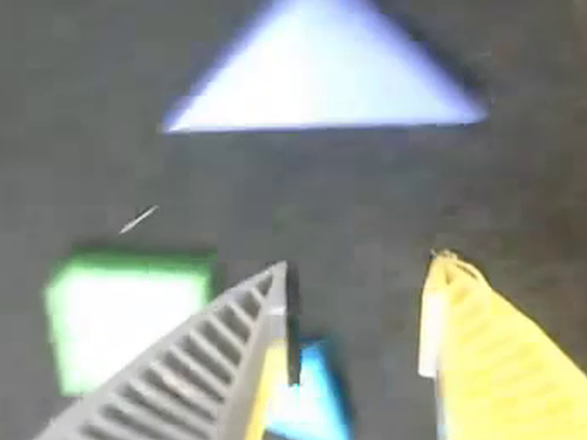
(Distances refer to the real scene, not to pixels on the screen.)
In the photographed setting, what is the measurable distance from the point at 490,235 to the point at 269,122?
0.203 ft

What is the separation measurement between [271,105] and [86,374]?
0.300 feet

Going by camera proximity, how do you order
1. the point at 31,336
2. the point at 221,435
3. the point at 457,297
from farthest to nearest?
the point at 31,336
the point at 457,297
the point at 221,435

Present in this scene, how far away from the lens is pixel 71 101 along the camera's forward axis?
171 mm

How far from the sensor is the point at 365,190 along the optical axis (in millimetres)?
183

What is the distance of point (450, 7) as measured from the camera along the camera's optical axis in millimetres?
158

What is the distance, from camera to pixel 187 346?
11.0cm

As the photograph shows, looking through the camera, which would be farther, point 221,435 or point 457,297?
point 457,297

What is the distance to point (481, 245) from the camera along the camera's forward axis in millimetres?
191

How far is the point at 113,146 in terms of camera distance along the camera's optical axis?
178 millimetres

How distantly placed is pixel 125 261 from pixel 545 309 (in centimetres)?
10.8

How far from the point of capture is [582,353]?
0.692 feet

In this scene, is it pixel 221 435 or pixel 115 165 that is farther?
pixel 115 165

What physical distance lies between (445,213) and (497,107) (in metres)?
0.030

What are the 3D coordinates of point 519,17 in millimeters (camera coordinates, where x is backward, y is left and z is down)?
(-158, -47, -42)

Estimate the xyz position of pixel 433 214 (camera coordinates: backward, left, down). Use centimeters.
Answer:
(-18.7, -3.4, -0.1)

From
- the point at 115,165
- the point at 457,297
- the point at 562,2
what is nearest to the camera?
the point at 457,297

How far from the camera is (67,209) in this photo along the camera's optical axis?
0.187 meters

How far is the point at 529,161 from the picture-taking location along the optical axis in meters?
0.178

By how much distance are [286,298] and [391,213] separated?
0.232 ft

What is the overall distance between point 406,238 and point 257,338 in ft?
0.283

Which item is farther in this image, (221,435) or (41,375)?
(41,375)

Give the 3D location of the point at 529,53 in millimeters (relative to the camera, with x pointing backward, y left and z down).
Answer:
(-163, -51, -36)
